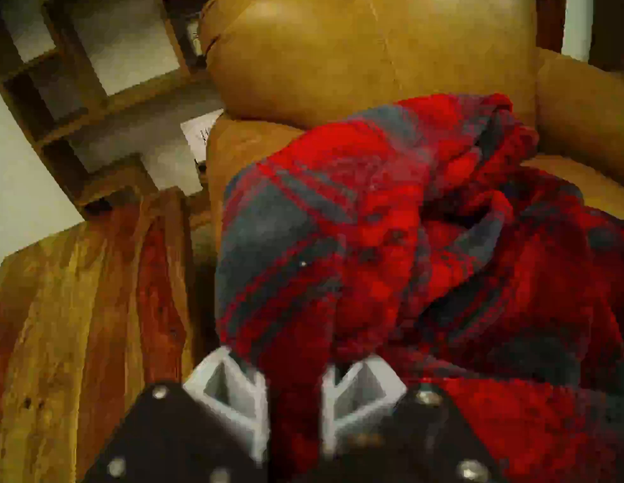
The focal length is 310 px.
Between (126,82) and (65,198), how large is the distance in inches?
27.41

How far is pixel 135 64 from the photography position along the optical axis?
1.223 meters

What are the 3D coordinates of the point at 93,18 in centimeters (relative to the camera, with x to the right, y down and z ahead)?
(-89.2, -93.4, 103.4)

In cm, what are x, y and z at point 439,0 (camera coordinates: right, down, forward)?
(24.6, -45.9, 52.5)

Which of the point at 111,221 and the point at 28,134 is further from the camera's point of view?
the point at 28,134

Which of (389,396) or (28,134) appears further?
(28,134)

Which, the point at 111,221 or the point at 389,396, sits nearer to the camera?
the point at 389,396

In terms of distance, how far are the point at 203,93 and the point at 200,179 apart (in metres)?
0.419

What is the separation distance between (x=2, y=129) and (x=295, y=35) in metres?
1.534

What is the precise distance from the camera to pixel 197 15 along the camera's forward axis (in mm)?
1112

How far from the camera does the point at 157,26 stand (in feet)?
3.821

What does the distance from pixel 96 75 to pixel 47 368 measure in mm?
1272

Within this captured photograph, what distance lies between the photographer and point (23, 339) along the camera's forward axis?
0.554m

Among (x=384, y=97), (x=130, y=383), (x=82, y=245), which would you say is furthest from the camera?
(x=82, y=245)

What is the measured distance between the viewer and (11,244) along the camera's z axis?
55.86 inches

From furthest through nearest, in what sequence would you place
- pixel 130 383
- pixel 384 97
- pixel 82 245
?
pixel 82 245
pixel 384 97
pixel 130 383

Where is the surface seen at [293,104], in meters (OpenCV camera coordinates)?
(-0.031, -0.250, 0.551)

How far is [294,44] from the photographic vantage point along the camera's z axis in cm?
50.4

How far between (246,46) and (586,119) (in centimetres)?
71.2

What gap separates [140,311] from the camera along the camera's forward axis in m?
0.561

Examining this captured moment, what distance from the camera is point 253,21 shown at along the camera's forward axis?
1.602 ft

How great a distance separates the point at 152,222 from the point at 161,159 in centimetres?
90.4

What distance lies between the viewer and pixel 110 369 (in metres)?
0.477
